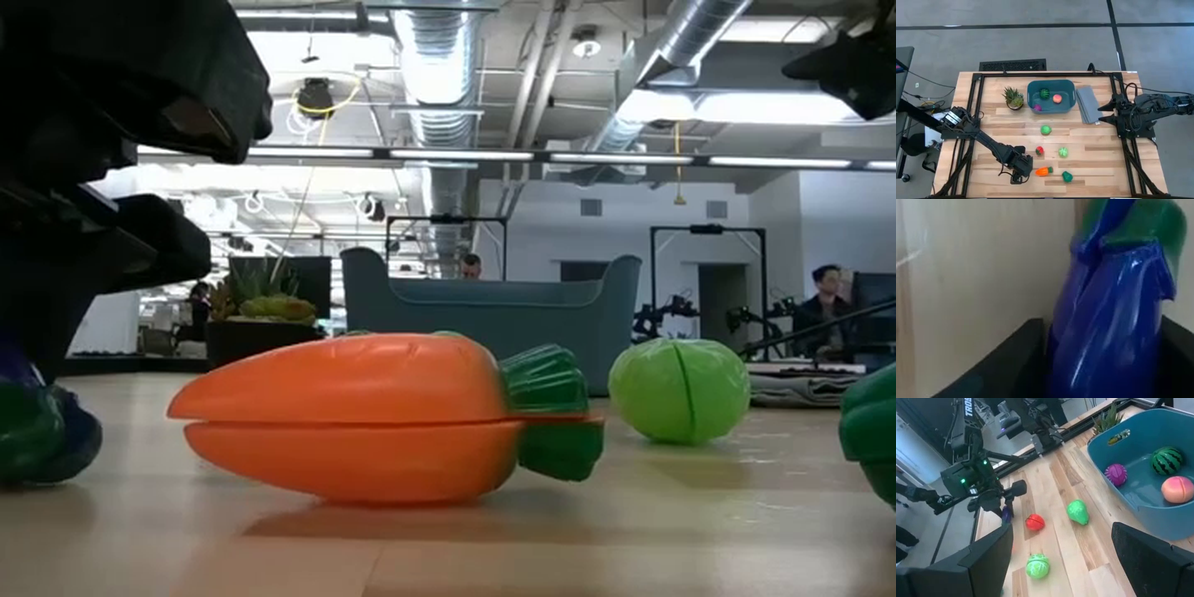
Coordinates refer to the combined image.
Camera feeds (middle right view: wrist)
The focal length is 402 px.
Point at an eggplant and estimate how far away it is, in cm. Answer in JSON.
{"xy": [1109, 335], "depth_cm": 8.6}
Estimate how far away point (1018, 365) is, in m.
0.076
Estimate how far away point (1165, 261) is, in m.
0.093
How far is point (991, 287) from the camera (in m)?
0.110
